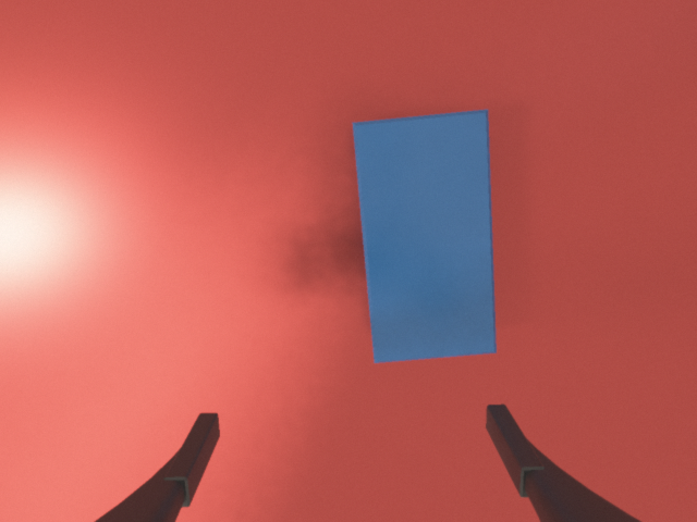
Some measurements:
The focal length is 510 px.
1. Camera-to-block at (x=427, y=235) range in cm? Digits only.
18.9
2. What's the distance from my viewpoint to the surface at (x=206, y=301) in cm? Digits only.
22.3
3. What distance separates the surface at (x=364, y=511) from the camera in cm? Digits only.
24.6
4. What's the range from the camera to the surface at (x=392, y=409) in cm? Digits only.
23.4
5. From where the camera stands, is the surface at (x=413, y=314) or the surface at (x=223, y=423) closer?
surface at (x=413, y=314)
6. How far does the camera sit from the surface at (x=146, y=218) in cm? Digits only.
21.6
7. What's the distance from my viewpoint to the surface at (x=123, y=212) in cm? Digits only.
21.5
